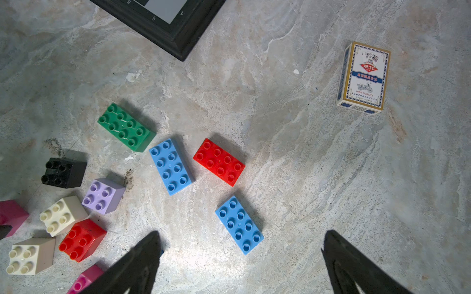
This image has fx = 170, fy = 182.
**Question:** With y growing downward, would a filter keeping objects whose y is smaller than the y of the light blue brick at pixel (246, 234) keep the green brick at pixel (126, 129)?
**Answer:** yes

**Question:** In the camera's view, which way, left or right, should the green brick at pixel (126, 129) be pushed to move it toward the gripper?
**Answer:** right

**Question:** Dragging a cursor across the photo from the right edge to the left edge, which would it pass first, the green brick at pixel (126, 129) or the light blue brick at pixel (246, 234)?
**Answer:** the light blue brick

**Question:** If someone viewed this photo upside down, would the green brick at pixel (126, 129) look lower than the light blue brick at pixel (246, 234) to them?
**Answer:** yes

